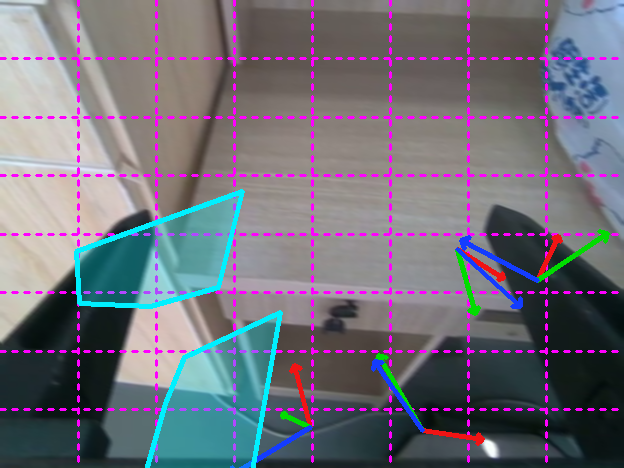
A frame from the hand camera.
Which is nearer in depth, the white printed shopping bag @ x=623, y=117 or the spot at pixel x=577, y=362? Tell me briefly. Should be the spot at pixel x=577, y=362.
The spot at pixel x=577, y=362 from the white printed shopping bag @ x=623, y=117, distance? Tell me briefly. Somewhere around 37.4 centimeters.
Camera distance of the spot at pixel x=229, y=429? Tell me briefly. Somewhere near 87.7 centimeters.
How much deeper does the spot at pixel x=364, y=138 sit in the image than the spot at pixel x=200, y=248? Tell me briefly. 8.7 centimeters.
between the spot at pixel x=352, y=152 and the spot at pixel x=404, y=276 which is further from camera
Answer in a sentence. The farther one is the spot at pixel x=352, y=152.
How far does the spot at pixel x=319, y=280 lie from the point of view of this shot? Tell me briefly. Around 36.6 centimeters.
